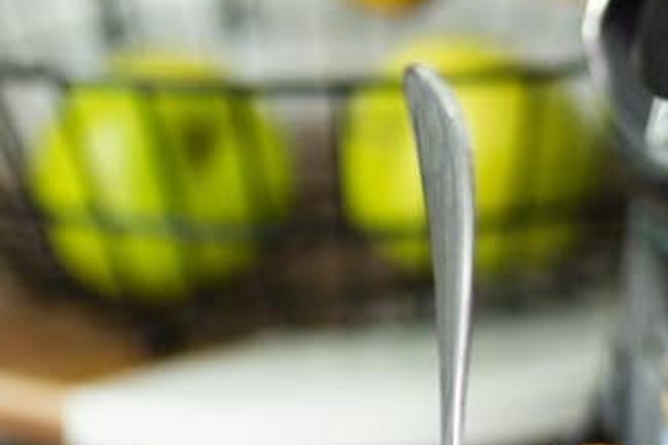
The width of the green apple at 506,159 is 7.1 cm.
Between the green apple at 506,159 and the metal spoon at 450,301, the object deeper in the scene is the green apple.
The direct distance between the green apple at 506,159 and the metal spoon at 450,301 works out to 24.2 cm.
